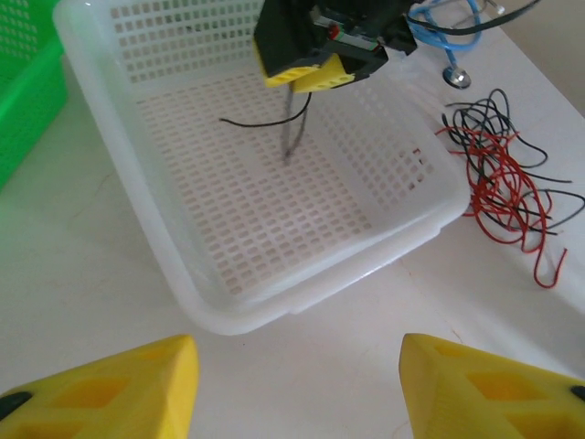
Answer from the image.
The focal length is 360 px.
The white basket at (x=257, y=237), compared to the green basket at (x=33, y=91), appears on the right side in the image.
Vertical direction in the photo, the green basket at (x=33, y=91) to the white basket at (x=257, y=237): down.
